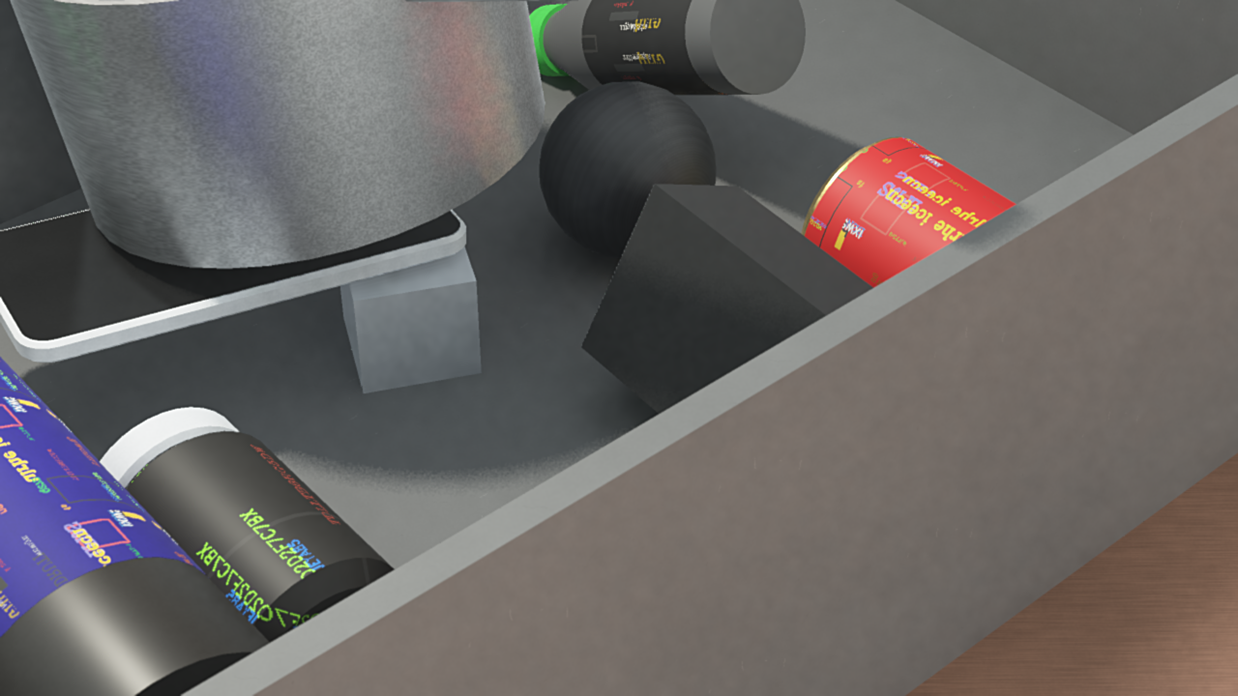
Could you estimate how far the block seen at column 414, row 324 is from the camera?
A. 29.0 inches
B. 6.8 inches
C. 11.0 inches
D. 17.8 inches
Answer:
A
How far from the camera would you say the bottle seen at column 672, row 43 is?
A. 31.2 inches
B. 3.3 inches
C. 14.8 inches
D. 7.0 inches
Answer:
A
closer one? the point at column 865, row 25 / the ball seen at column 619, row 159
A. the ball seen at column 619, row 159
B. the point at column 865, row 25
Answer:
A
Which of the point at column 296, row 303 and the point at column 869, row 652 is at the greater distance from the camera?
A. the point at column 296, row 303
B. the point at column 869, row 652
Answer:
A
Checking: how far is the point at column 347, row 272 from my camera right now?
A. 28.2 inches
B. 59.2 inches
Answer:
A
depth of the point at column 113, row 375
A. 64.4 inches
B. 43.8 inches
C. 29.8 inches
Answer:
C
